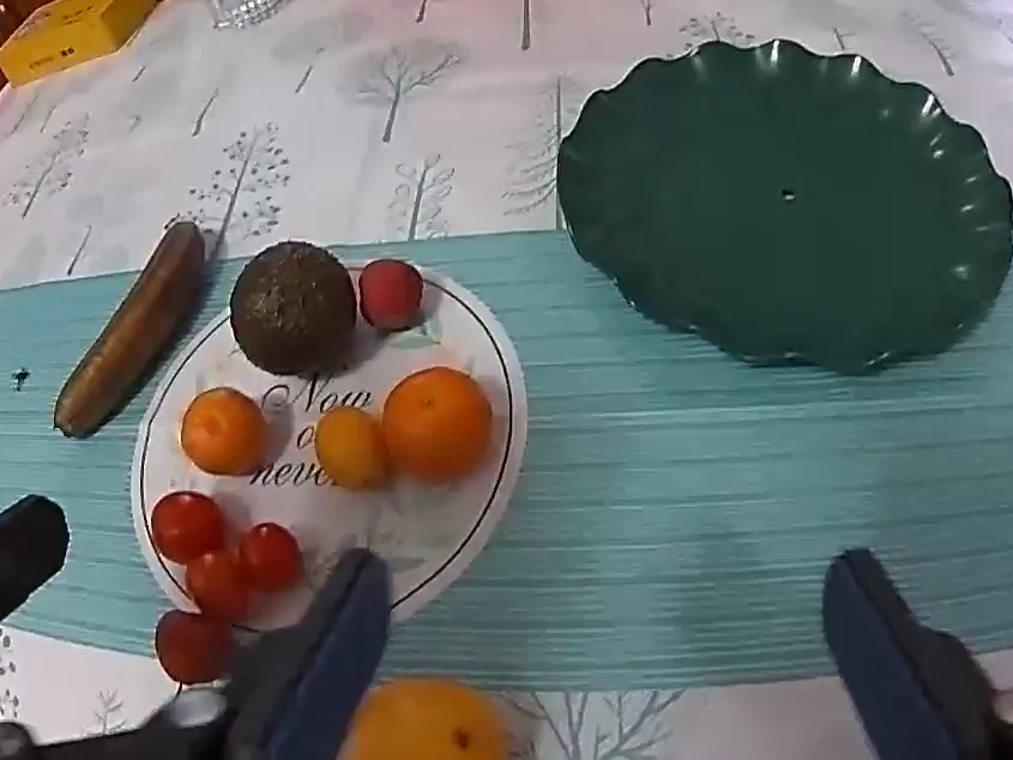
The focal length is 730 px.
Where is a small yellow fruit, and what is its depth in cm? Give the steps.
Pixel: (348, 440)
Endpoints: (341, 407), (358, 489)
Size in pixels = sqrt((358 - 341)**2 + (489 - 407)**2) = 84 px
True size ~ 3.4 cm
Distance = focal length * true size / size in pixels = 730 * 3.4 / 84 = 29.5 cm
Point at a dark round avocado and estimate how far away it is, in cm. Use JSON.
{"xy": [294, 305], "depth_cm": 29.4}
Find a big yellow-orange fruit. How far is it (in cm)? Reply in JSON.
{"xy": [427, 743], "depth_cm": 20.0}
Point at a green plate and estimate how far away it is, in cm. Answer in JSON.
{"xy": [781, 201], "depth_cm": 36.9}
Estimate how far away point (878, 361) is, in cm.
29.3
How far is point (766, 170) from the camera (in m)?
0.382
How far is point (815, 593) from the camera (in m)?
0.265
